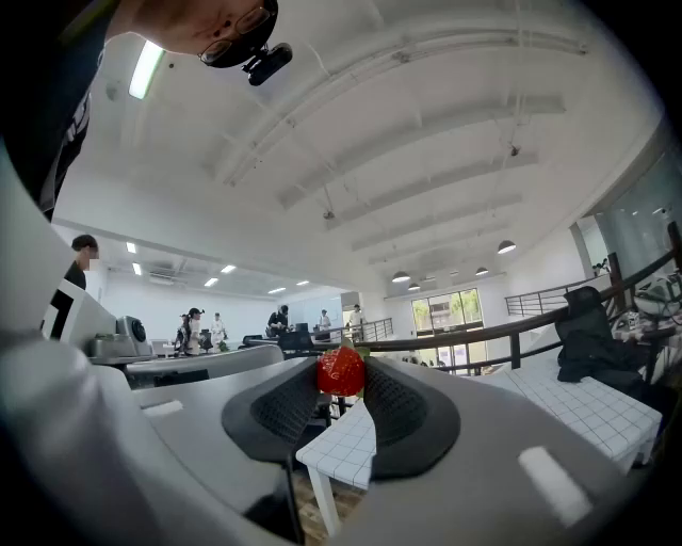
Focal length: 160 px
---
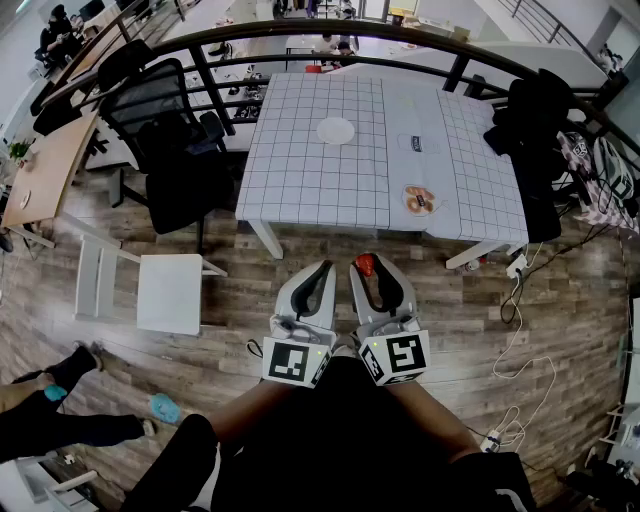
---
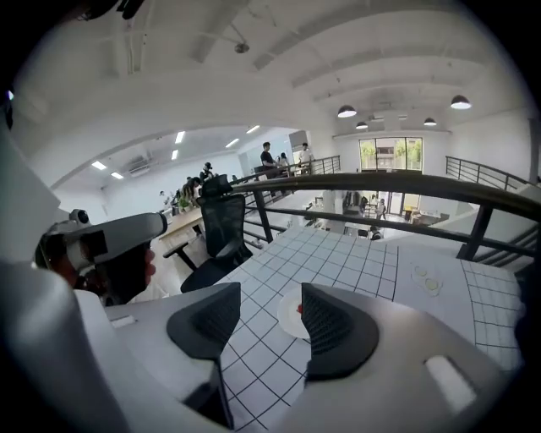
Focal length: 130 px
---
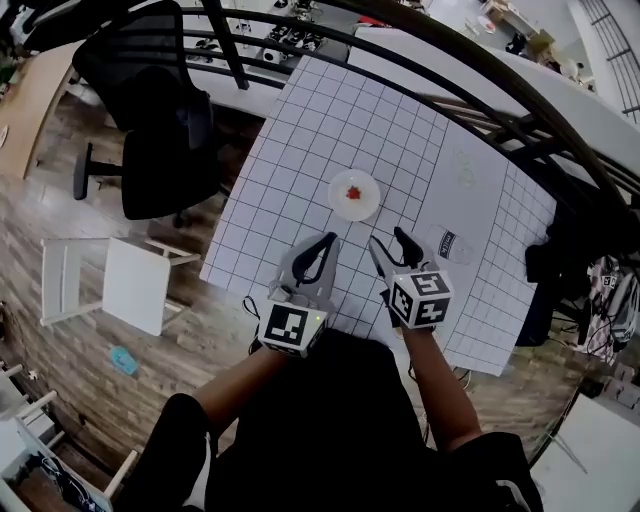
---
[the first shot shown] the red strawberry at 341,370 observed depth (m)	0.10
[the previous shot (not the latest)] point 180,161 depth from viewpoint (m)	4.61
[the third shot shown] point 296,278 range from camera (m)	0.41
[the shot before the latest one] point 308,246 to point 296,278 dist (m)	0.18
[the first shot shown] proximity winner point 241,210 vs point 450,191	point 241,210
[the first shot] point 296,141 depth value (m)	1.84
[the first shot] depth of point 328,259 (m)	4.19
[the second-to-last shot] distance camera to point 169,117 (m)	1.36
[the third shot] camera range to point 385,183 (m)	0.41
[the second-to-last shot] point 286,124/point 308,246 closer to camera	point 308,246
